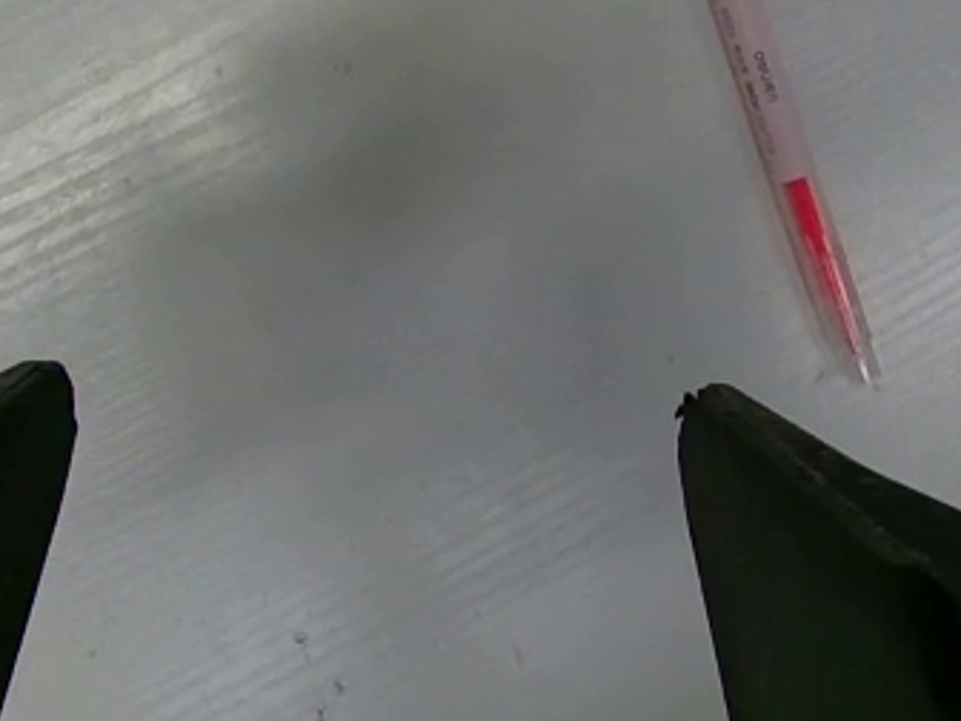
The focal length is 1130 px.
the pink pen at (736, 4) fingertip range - 15 centimeters.
